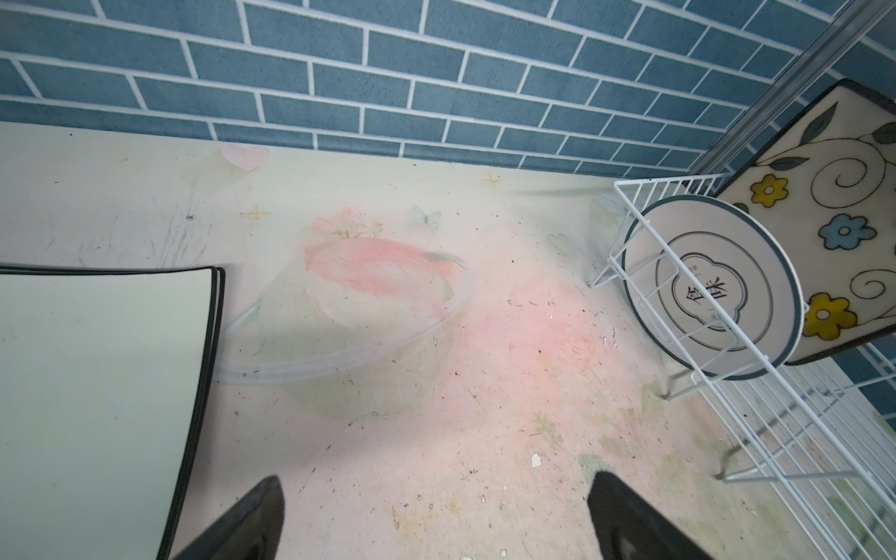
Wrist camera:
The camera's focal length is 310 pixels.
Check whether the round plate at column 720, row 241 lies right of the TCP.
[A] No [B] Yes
B
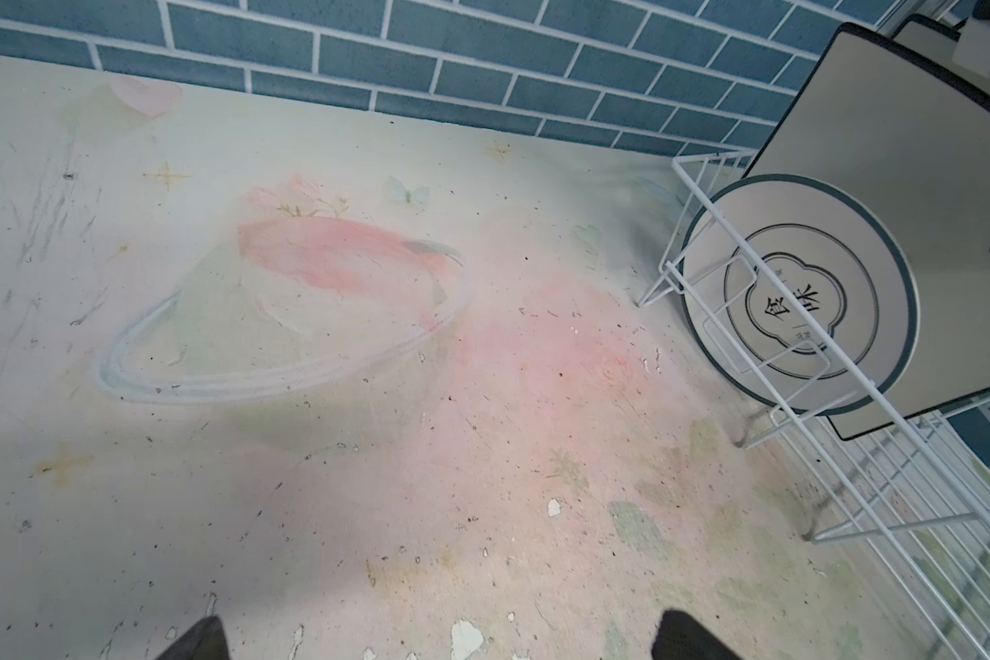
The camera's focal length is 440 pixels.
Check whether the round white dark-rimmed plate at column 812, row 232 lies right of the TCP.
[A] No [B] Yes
B
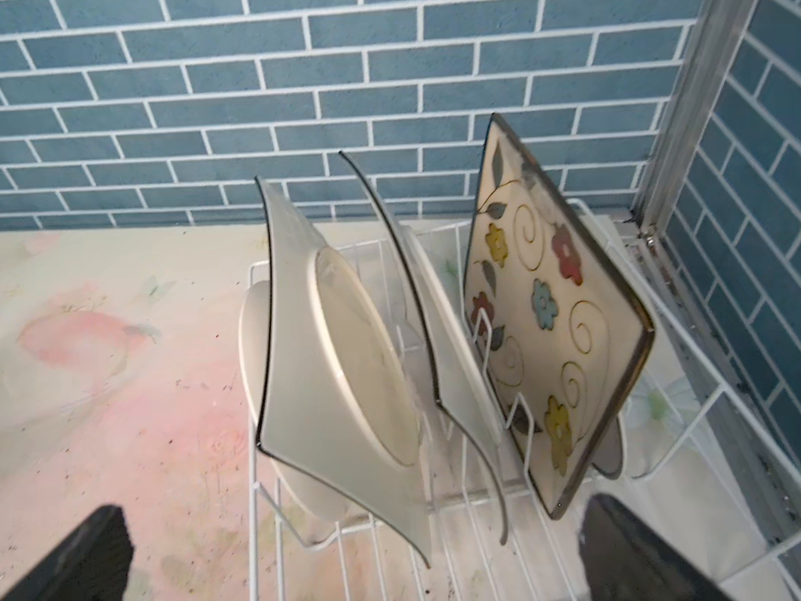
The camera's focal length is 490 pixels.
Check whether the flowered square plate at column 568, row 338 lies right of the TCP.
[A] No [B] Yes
B
